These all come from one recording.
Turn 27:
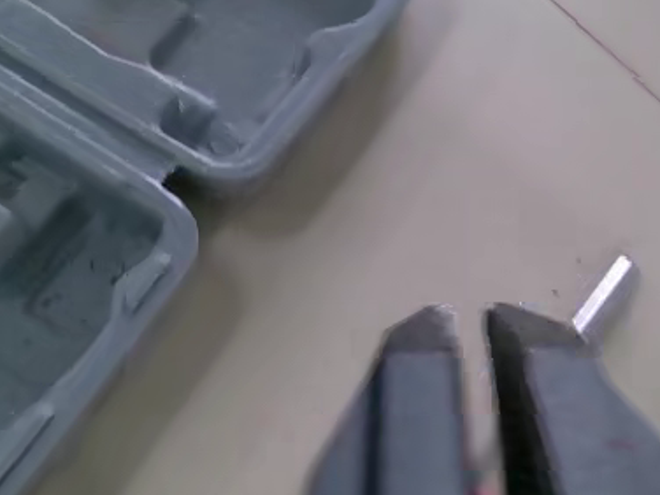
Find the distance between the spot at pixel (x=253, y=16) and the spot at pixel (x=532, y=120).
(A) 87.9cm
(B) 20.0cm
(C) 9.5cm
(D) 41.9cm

C

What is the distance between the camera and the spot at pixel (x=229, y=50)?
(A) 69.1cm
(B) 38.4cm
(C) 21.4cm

C

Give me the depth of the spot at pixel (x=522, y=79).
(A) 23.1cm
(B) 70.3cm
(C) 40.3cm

A

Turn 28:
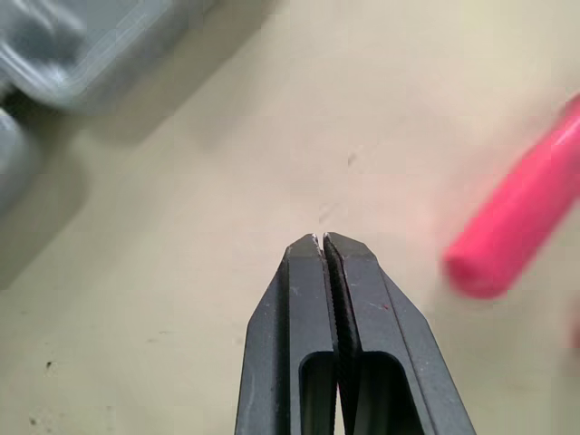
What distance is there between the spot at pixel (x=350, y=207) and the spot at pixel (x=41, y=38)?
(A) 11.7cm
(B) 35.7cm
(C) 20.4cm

A

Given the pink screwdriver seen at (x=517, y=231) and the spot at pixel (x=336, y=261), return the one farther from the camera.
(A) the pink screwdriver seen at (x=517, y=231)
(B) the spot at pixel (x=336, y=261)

A

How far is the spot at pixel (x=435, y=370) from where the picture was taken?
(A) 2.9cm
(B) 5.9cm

B

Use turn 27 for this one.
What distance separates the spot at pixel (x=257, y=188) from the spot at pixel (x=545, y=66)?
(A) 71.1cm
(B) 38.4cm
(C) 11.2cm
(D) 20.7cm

C

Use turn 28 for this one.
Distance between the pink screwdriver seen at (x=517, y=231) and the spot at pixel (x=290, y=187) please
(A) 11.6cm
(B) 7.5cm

B

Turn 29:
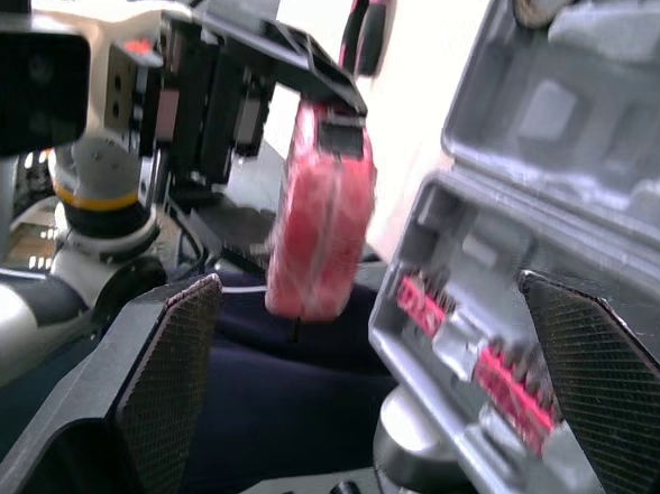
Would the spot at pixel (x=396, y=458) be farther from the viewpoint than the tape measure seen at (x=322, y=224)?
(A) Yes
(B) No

A

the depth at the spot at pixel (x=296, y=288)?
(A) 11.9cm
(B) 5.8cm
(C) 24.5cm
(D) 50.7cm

A

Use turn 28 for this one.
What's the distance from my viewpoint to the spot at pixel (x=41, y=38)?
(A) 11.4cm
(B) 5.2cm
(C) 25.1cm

A

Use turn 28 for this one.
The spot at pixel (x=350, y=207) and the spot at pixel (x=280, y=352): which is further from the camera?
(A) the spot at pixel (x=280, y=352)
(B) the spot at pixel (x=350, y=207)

B

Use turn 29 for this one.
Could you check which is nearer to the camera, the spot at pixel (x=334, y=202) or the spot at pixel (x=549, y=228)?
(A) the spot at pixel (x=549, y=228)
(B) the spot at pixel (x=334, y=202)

B

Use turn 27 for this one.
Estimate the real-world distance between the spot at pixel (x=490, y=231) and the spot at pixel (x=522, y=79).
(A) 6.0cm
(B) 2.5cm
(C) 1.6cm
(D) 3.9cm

A

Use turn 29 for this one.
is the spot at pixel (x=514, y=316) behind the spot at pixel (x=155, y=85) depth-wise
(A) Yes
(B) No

A

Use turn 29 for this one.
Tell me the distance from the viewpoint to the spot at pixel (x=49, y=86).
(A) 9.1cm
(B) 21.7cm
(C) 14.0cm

C

